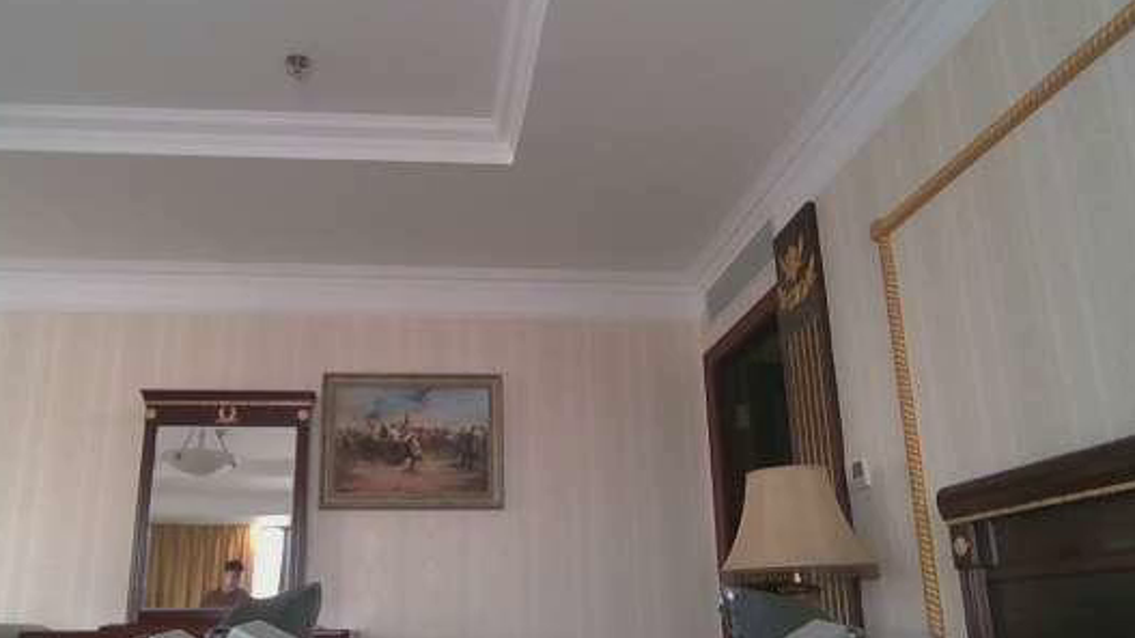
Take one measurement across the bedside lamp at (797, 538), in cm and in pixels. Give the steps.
Actual size ≈ 32.5 cm
Endpoints: (797, 466), (797, 580)
Apparent size = 580 - 466 = 114 px
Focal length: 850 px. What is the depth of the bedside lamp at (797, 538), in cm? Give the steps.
Distance from the camera = focal length · actual size / apparent size = 850 · 32.5 / 114 = 242.3 cm
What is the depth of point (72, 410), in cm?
362.2
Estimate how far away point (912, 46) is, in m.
2.249
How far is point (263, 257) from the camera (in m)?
3.712
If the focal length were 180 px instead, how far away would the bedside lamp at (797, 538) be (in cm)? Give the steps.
Distance from the camera = focal length · actual size / apparent size = 180 · 32.5 / 114 = 51.3 cm
